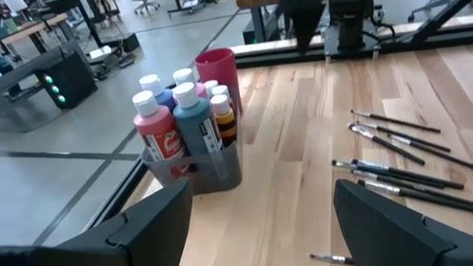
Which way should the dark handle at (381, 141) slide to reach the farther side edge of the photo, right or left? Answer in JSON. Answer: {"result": "left"}
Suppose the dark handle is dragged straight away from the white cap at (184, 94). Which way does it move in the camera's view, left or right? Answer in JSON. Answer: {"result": "right"}
